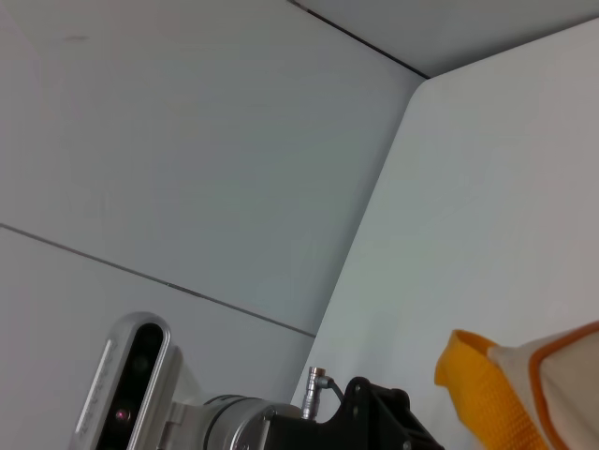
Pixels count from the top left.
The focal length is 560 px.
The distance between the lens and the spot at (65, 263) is 69.3 centimetres.
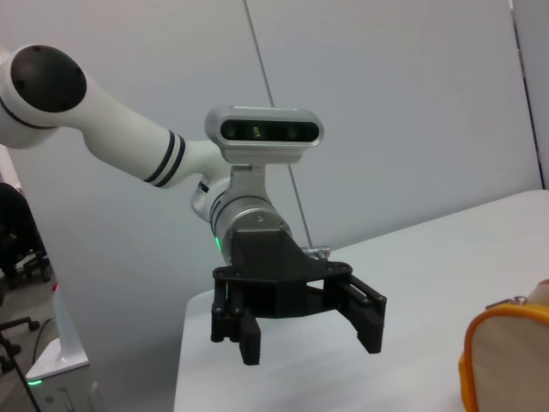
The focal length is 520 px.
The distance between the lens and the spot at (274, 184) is 83.0 centimetres.
